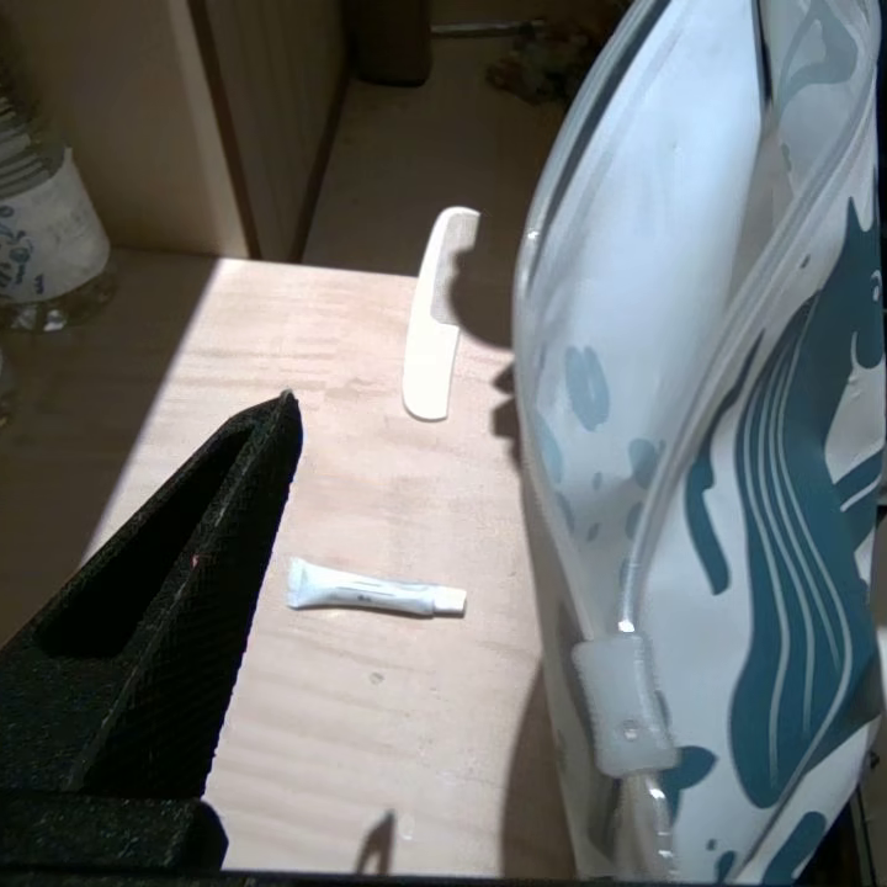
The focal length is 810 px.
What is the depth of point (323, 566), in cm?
33.8
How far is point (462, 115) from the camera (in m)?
1.886
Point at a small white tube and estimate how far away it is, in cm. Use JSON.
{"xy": [376, 594], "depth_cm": 32.5}
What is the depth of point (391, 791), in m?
0.287
